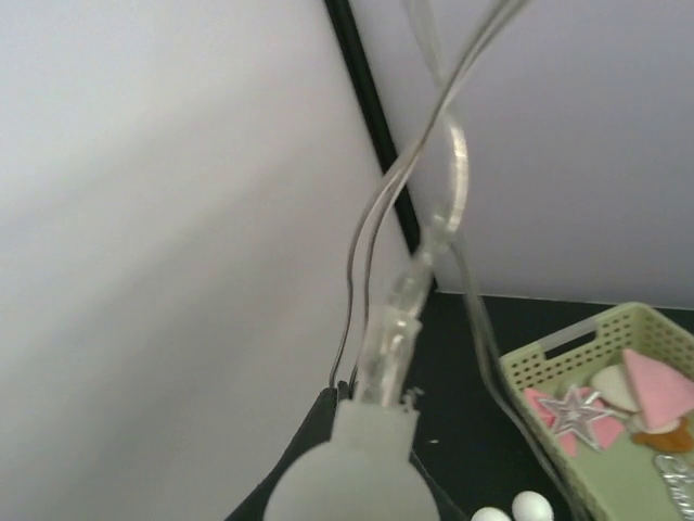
Comparing how far the spot at pixel [645, 337] and the spot at pixel [145, 131] are from the camera, the nearer is the spot at pixel [145, 131].
Along the camera's viewing axis, the spot at pixel [647, 257] is 65.4 cm out.
From the lens, the spot at pixel [599, 397] is about 54.1 cm away.
The spot at pixel [564, 286] is at a depth of 76.0 cm.
